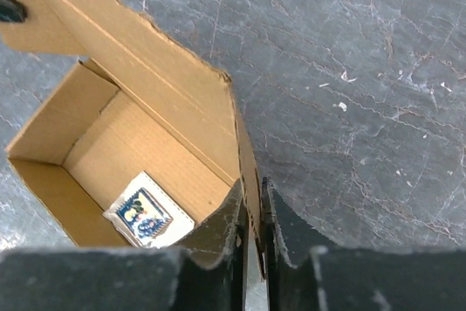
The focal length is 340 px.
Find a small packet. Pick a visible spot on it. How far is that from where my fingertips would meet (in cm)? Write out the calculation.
Where the fingertips would meet: pixel (254, 187), depth: about 14.9 cm
Small packet: pixel (145, 215), depth: about 27.4 cm
Ahead = object depth - fingertip depth = 27.4 - 14.9 = 12.5 cm
Right of the fingertips: about -9.0 cm
Down from the fingertips: about 3.8 cm
Straight-line distance = sqrt(ahead^2 + right^2 + down^2) = sqrt(12.5^2 + (-9.0)^2 + 3.8^2) = 15.9 cm
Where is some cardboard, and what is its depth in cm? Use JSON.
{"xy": [91, 153], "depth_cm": 30.0}
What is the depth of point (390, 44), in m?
0.269
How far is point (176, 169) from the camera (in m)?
0.281
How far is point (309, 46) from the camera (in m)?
0.283
